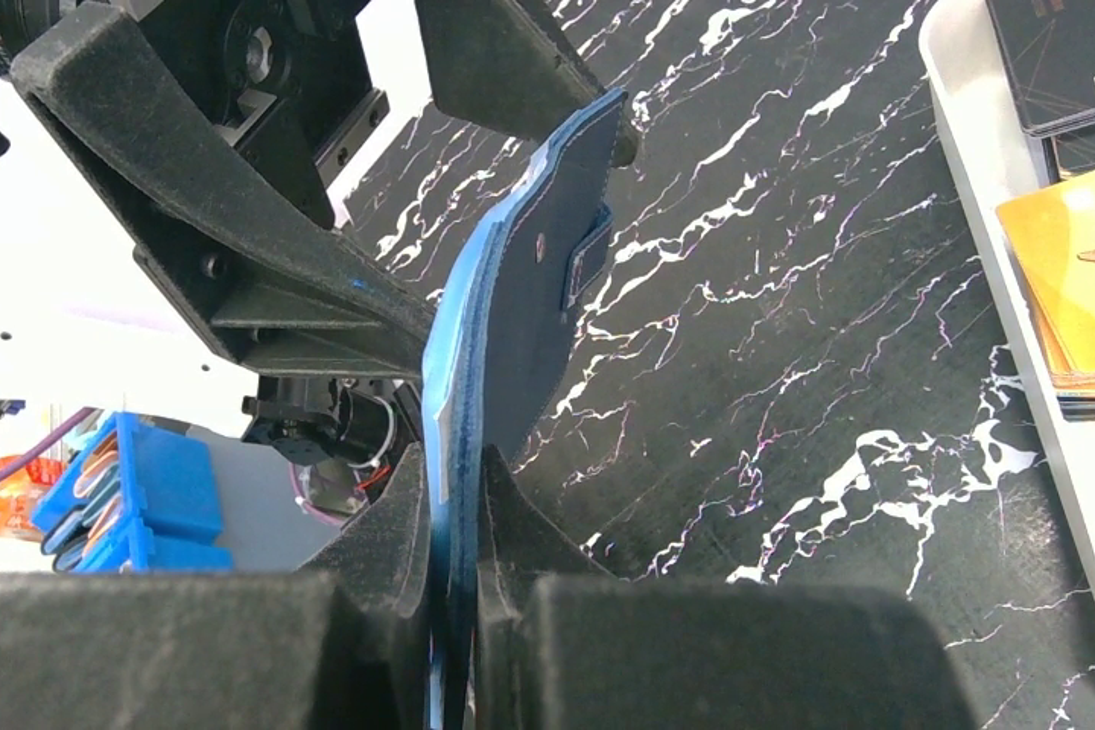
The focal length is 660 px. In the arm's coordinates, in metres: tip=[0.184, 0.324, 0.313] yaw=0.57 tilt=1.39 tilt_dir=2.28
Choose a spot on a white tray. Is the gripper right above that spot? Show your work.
White tray: at (986, 145)
Where the gripper would land: (783, 594)
Offset right in the image ~ 0.158 m
Offset up in the image ~ 0.212 m
Image right, in the arm's axes = (cos(yaw), sin(yaw)) = (cos(0.57), sin(0.57)) = (0.842, 0.540)
Image up, in the arm's axes = (-sin(yaw), cos(yaw)) = (-0.540, 0.842)
Move = offset right * image right + offset up * image up = 0.158 * (0.842, 0.540) + 0.212 * (-0.540, 0.842) = (0.019, 0.264) m
Target = tip + move = (0.184, 0.324) + (0.019, 0.264) = (0.203, 0.588) m
Distance to move = sqrt(0.019**2 + 0.264**2) = 0.265 m
Lined up (within 0.02 m)? 0.265 >= 0.02, so no
